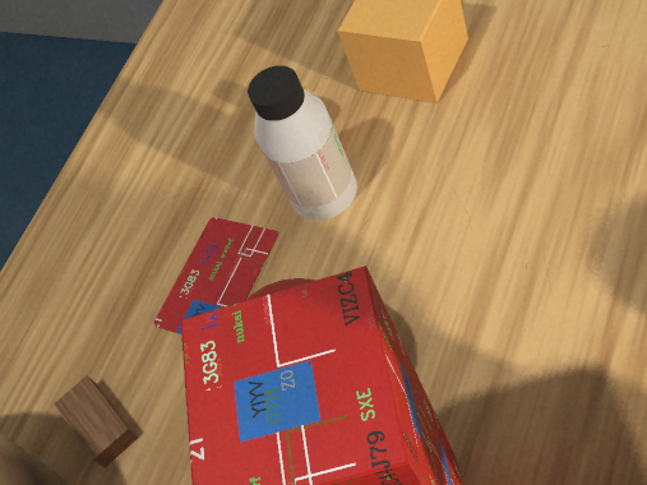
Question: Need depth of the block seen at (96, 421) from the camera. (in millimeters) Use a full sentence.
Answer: Measured from the camera, the block seen at (96, 421) is 526 mm away.

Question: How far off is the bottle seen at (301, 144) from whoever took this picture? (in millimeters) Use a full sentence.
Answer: The distance between the lens and the bottle seen at (301, 144) is 519 mm.

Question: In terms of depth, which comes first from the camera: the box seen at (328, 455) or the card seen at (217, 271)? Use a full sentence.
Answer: The box seen at (328, 455) and the card seen at (217, 271) differ in depth, and the closer of them is the box.

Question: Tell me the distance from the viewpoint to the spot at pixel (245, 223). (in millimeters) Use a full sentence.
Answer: The spot at pixel (245, 223) sits 593 mm from the camera.

